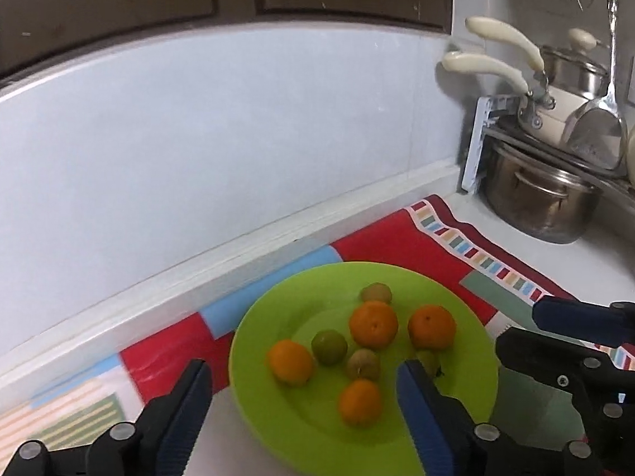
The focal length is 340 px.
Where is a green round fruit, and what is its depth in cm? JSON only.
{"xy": [328, 345], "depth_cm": 25.8}
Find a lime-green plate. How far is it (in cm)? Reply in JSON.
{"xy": [300, 425], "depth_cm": 22.1}
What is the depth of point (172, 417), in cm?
8.2
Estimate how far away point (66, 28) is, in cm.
16.2
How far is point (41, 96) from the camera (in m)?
0.142
